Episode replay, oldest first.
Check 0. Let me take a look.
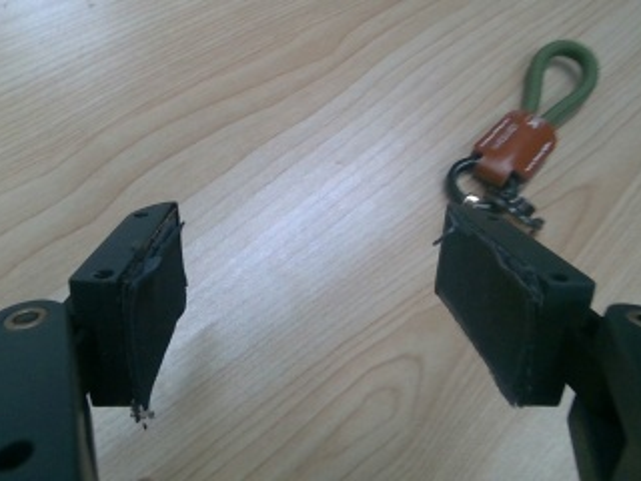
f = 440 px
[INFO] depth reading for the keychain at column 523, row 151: 188 mm.
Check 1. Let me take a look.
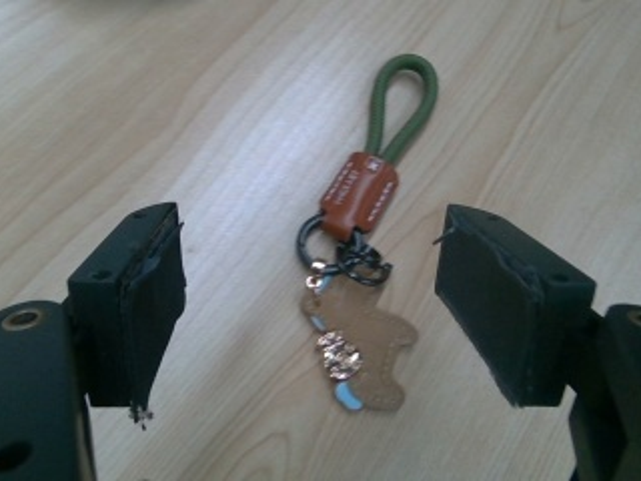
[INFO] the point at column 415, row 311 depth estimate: 190 mm.
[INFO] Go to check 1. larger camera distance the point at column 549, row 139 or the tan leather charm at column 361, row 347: The point at column 549, row 139.
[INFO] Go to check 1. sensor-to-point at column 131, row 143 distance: 193 mm.
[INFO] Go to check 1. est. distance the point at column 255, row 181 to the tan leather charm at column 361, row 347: 86 mm.
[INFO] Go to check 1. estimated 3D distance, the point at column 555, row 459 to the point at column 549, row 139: 149 mm.
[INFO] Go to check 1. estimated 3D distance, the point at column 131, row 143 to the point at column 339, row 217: 101 mm.
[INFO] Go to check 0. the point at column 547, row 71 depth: 233 mm.
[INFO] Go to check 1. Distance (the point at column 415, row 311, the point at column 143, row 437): 120 mm.
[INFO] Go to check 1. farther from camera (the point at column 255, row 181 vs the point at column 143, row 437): The point at column 255, row 181.
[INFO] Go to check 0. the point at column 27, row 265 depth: 140 mm.
